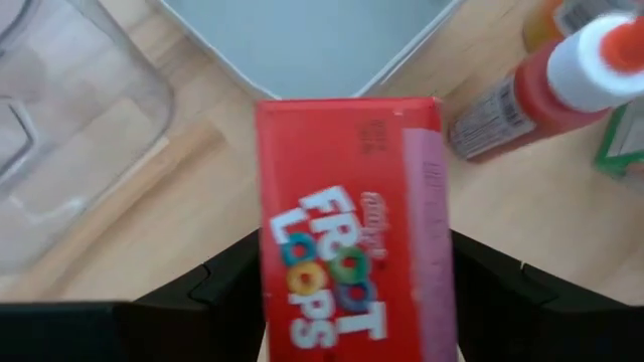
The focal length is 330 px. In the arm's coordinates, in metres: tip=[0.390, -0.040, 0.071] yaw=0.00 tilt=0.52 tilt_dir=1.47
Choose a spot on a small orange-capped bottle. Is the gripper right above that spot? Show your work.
Small orange-capped bottle: at (580, 76)
Going straight down, the gripper lands at: (335, 240)
Offset right in the image ≈ 0.071 m
Offset up in the image ≈ 0.051 m
Image right, in the arm's axes = (cos(yaw), sin(yaw)) = (cos(0.00), sin(0.00)) = (1.000, 0.000)
Image up, in the arm's axes = (-sin(yaw), cos(yaw)) = (0.000, 1.000)
Move = offset right · image right + offset up · image up = 0.071 · (1.000, 0.000) + 0.051 · (0.000, 1.000) = (0.071, 0.051) m
New position = tip + move = (0.390, -0.040) + (0.071, 0.051) = (0.461, 0.011) m
Distance to move = √(0.071² + 0.051²) = 0.087 m
Lined up (within 0.02 m)? 0.087 ≥ 0.02, so no
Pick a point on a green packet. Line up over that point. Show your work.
Green packet: at (620, 155)
Going straight down, the gripper lands at: (335, 240)
Offset right in the image ≈ 0.157 m
Offset up in the image ≈ 0.046 m
Image right, in the arm's axes = (cos(yaw), sin(yaw)) = (cos(0.00), sin(0.00)) = (1.000, 0.000)
Image up, in the arm's axes = (-sin(yaw), cos(yaw)) = (0.000, 1.000)
Move = offset right · image right + offset up · image up = 0.157 · (1.000, 0.000) + 0.046 · (0.000, 1.000) = (0.157, 0.046) m
New position = tip + move = (0.390, -0.040) + (0.157, 0.046) = (0.547, 0.006) m
Distance to move = √(0.157² + 0.046²) = 0.164 m
Lined up to begin with (within 0.02 m)? 0.164 ≥ 0.02, so no
